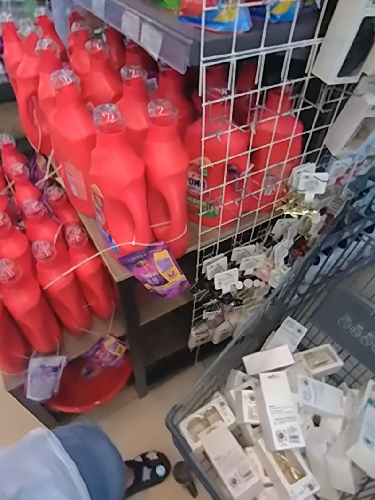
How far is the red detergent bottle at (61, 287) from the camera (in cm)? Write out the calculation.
Opposite edges: (41, 239), (78, 334)
Actual span: about 28.0 cm
Span in the image = sqrt((78 - 41)^2 + (334 - 239)^2) = 102 px
Focal length: about 320 px
Depth = focal length * actual span / span in the image = 320 * 28.0 / 102 = 87.8 cm
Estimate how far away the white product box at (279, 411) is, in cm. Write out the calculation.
Opposite edges: (271, 371), (286, 450)
Actual span: about 18.5 cm
Span in the image = sqrt((286 - 271)^2 + (450 - 371)^2) = 80 px
Depth = focal length * actual span / span in the image = 320 * 18.5 / 80 = 74.0 cm
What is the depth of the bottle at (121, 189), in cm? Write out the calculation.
Opposite edges: (107, 103), (129, 254)
Actual span: about 28.8 cm
Span in the image = sqrt((129 - 107)^2 + (254 - 103)^2) = 153 px
Depth = focal length * actual span / span in the image = 320 * 28.8 / 153 = 60.2 cm
